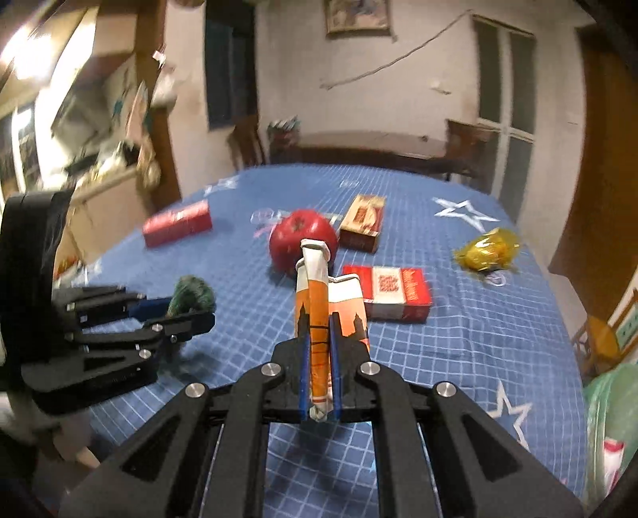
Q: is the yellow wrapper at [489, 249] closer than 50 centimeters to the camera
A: Yes
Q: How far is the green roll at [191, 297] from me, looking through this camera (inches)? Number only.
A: 5.9
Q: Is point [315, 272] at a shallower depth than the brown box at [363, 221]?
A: Yes
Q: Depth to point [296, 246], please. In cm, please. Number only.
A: 24.7
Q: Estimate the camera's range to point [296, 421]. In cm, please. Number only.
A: 6.3
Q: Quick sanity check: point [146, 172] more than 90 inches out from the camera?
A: No
